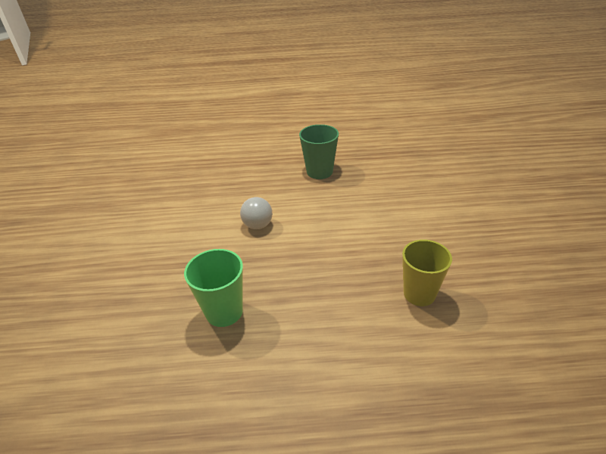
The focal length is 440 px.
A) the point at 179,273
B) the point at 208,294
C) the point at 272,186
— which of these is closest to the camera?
the point at 208,294

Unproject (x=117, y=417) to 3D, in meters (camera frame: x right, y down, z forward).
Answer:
(-0.223, 0.230, 0.530)

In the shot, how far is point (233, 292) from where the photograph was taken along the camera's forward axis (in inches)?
22.86

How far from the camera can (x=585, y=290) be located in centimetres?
64.8

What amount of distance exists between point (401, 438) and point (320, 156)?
52.1 cm

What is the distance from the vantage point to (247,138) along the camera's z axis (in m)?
1.036

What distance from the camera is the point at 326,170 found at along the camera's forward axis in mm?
880

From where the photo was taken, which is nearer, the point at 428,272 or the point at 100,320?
the point at 428,272

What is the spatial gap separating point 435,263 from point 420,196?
231 mm

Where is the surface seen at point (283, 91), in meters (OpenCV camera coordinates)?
(-0.054, -0.380, 1.230)

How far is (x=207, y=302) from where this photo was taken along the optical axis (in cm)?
57.8

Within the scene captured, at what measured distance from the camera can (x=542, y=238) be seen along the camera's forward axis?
73.5 centimetres

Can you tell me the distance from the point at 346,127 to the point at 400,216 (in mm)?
348

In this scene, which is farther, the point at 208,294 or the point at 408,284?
the point at 408,284

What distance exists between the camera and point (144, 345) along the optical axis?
60.7 centimetres

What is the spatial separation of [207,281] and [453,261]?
0.385 m

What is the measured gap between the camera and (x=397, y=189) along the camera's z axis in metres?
0.857
